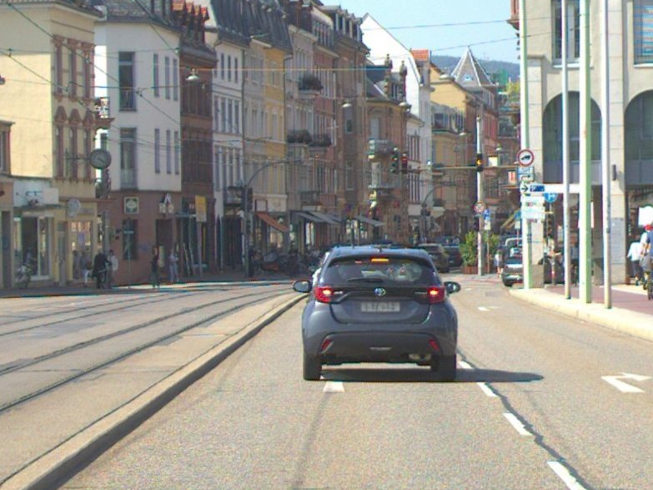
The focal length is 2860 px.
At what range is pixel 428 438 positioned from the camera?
72.8ft

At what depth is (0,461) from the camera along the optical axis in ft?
60.2

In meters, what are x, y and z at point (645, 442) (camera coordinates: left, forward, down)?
(-2.44, 21.75, 1.50)

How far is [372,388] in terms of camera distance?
29.7 m

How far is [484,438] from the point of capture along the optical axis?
22.1 m

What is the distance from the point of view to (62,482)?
17078 mm

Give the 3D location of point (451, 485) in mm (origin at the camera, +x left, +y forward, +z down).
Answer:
(-782, 17861, 1494)

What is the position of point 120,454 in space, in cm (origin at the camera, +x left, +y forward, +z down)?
(146, 2028, 147)

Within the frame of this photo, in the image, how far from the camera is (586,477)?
60.3 ft

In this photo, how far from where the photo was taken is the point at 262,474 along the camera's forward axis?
18.6 m

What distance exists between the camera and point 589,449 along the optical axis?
20696mm

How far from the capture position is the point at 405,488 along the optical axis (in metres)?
17.5
